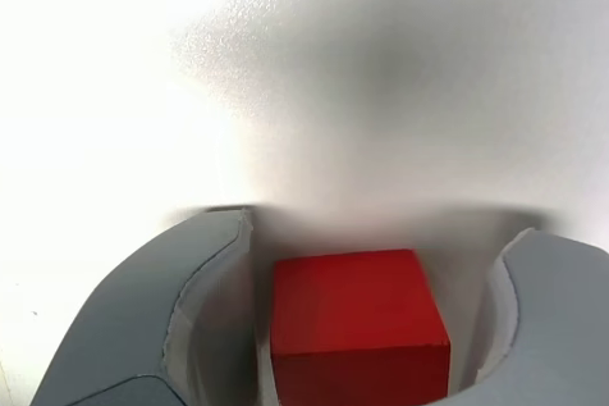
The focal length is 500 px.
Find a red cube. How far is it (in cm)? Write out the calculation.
Position in the image: (357, 325)
Edges: (271, 339), (444, 327)
Apparent size = √((444 − 271)² + (339 − 327)²) = 173 px
Actual size ≈ 4.0 cm
Distance from the camera = focal length × actual size ÷ apparent size = 500 × 4.0 ÷ 173 = 11.6 cm
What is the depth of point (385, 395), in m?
0.117
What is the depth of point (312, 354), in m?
0.113
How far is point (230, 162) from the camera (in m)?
0.130
